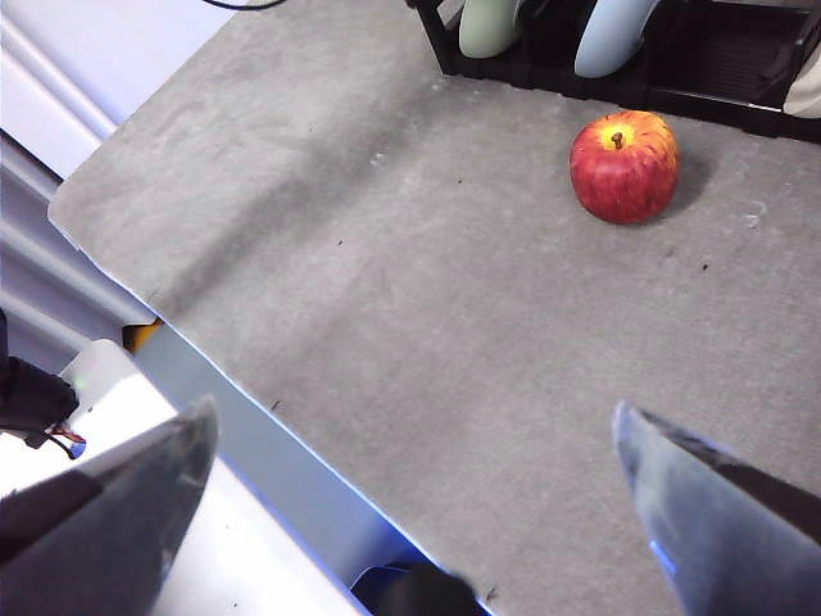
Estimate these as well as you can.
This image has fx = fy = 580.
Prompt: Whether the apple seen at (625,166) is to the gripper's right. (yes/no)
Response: yes

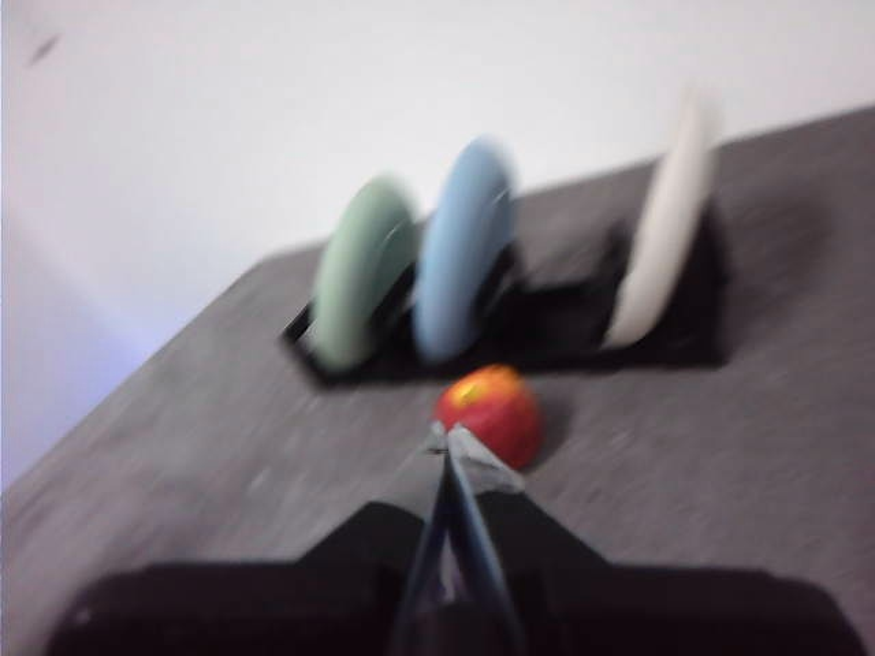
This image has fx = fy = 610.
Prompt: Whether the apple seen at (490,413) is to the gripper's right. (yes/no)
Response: yes

